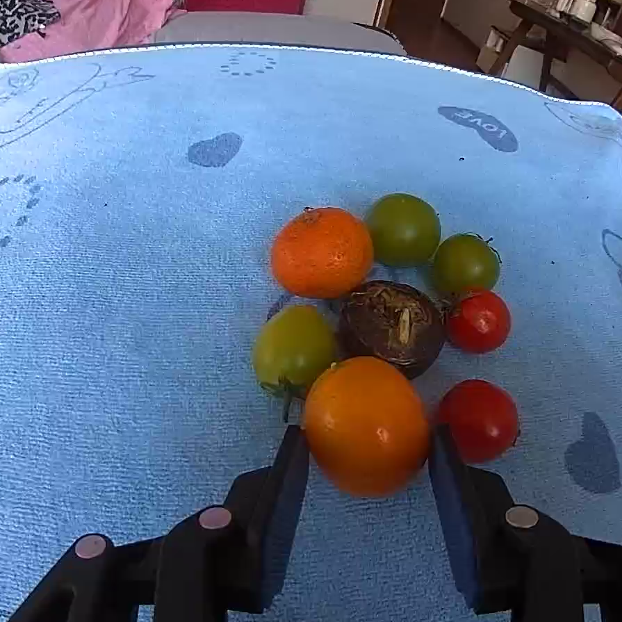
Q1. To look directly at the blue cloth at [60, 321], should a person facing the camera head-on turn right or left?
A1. right

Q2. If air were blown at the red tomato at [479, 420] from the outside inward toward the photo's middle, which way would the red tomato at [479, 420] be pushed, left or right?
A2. left

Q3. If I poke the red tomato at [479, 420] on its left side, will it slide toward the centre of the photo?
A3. no

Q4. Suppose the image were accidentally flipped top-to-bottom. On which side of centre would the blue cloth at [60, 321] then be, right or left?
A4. left

